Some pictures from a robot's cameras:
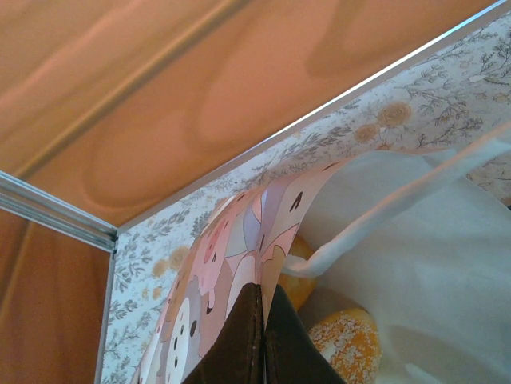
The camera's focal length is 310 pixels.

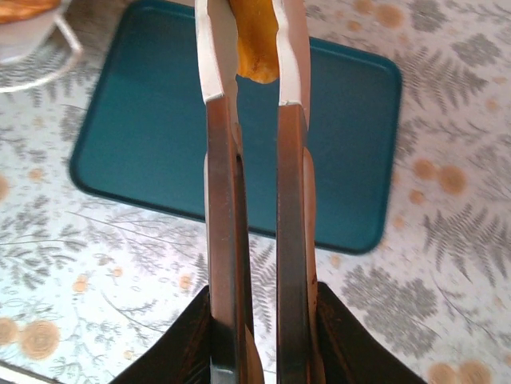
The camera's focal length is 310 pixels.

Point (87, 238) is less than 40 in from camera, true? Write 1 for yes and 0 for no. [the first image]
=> 1
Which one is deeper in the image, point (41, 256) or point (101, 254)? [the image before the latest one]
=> That would be point (101, 254).
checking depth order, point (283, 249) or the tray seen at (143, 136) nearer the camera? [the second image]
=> Point (283, 249), I think.
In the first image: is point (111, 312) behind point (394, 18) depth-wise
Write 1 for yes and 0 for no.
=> 1
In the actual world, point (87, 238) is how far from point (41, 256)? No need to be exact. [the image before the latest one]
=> Straight line: 4 in.
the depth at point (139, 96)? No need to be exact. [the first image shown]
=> I'd estimate 17 in.
